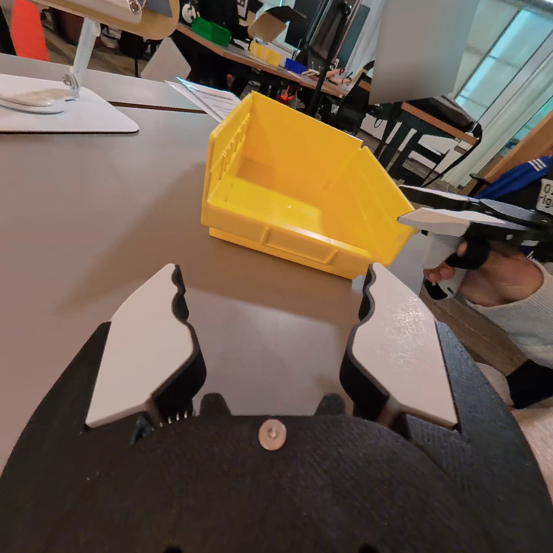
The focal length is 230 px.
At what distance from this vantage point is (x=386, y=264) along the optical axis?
25.3cm

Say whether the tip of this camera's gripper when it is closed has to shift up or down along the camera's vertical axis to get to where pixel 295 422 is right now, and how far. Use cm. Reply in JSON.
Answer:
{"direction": "down", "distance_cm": 4.2}

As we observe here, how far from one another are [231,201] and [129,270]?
0.170m

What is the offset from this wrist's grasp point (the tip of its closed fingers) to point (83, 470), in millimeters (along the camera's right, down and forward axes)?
(-38, 50, -96)

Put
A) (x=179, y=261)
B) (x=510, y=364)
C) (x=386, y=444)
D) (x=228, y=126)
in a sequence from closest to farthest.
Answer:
(x=386, y=444) < (x=179, y=261) < (x=228, y=126) < (x=510, y=364)

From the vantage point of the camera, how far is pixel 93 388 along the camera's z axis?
0.063 m

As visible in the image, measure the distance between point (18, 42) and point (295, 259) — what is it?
3200mm

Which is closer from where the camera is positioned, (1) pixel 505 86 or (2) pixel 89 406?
(2) pixel 89 406

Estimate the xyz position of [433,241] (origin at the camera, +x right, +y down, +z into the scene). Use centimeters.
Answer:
(15.3, -3.4, 22.7)

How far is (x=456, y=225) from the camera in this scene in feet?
0.677

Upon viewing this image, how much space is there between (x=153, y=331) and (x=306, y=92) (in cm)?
413.6

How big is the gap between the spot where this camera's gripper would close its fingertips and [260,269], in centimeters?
11.1

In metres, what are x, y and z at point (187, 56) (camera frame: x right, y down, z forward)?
(-0.799, -1.976, 2.088)

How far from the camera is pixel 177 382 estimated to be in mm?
65

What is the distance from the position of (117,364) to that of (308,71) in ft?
14.214

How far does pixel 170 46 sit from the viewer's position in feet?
6.564

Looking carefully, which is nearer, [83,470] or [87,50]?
[83,470]

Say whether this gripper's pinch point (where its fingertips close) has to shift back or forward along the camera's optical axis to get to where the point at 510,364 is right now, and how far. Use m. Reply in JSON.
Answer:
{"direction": "forward", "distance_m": 1.355}

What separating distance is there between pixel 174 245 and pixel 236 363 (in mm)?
135

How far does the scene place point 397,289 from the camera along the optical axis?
0.099 metres

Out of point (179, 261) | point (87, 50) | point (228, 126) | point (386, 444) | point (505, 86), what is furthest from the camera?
point (505, 86)

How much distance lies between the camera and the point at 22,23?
5.966 feet

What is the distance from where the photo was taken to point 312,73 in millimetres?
3294

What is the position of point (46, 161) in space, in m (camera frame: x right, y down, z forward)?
(-0.248, -0.124, 0.250)

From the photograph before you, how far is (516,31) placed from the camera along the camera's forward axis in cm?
422.7

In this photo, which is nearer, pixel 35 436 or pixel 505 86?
pixel 35 436

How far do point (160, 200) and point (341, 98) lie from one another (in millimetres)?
4298
